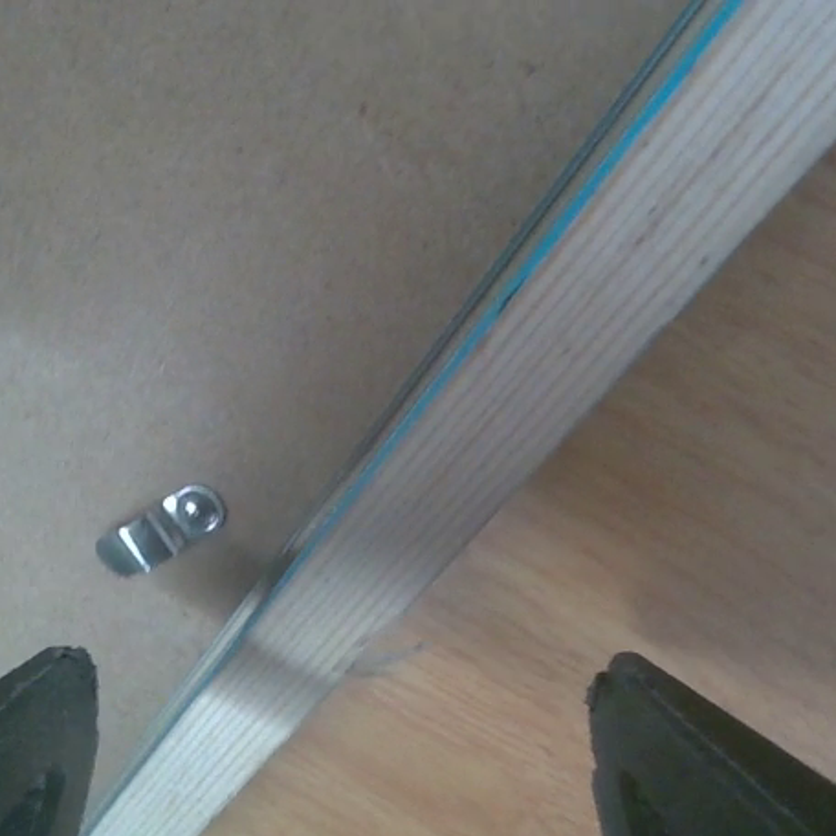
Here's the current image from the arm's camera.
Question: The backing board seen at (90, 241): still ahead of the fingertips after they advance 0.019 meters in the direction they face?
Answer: yes

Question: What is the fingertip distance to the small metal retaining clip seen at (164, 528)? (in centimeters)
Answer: about 4.1 centimeters

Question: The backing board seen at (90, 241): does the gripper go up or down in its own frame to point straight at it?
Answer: up

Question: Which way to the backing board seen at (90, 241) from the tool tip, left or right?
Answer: left

